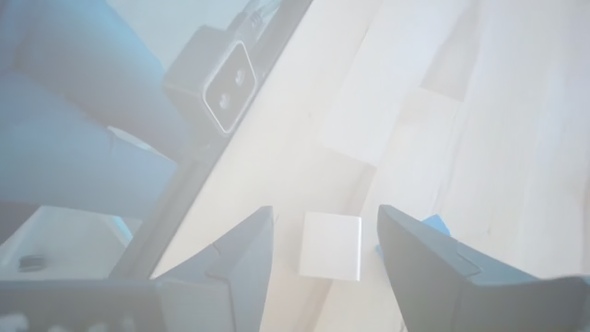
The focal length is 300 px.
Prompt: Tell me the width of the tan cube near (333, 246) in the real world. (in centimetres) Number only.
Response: 2.8

